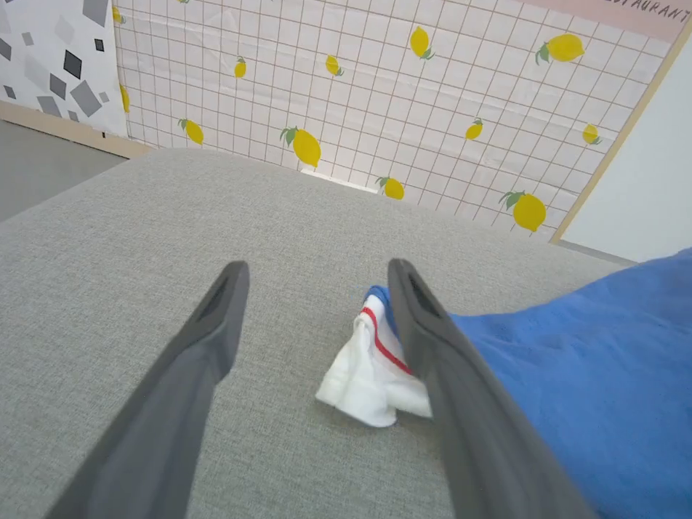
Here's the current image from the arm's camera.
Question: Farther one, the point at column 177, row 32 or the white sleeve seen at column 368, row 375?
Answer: The point at column 177, row 32.

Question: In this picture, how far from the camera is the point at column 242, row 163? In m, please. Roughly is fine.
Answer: 0.44 meters.

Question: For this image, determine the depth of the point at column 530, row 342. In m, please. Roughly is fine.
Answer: 0.26 meters.

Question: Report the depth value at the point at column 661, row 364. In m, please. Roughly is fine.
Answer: 0.24 meters.

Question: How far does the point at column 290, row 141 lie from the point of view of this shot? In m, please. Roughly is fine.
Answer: 0.93 meters.

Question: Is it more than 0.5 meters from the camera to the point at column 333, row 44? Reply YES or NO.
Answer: YES.

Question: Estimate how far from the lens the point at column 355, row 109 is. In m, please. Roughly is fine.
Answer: 0.86 meters.

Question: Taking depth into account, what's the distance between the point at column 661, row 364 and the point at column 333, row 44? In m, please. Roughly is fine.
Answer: 0.81 meters.

